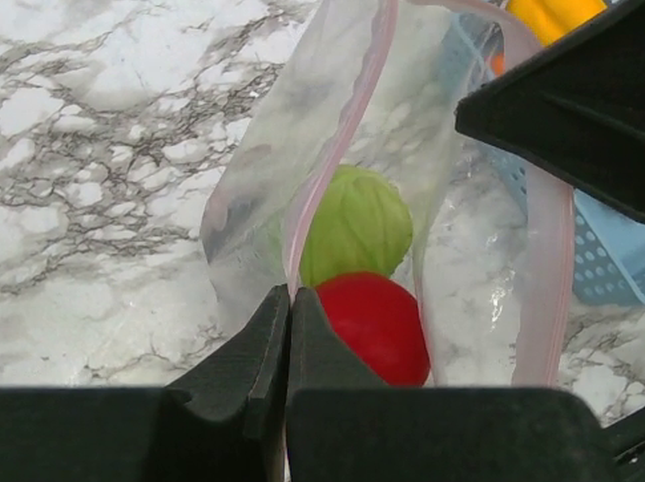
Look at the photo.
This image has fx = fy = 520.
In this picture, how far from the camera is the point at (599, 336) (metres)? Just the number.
0.472

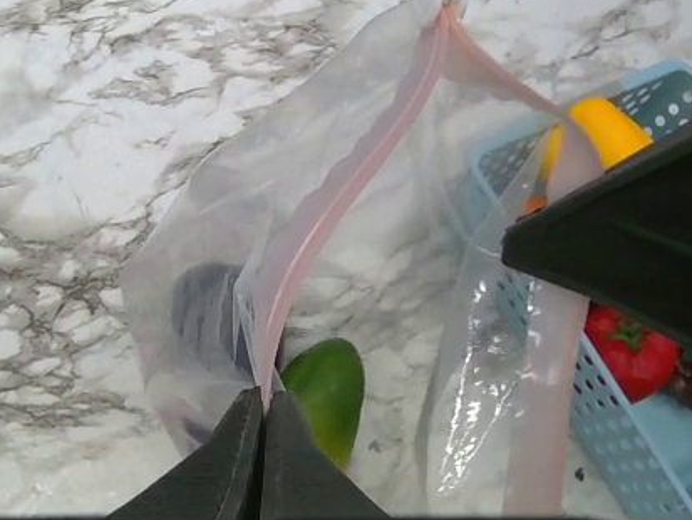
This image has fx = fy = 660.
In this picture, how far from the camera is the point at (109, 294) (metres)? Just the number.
0.460

